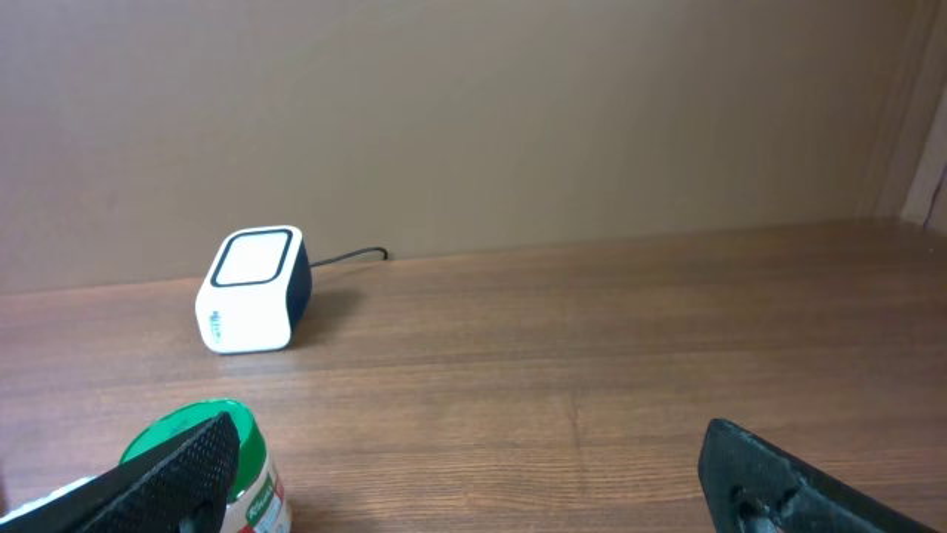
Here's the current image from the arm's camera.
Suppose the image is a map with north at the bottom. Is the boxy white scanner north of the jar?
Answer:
No.
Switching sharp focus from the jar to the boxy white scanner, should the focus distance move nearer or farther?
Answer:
Farther.
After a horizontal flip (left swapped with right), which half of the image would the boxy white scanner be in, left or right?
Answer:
Right.
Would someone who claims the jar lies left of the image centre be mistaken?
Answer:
No.
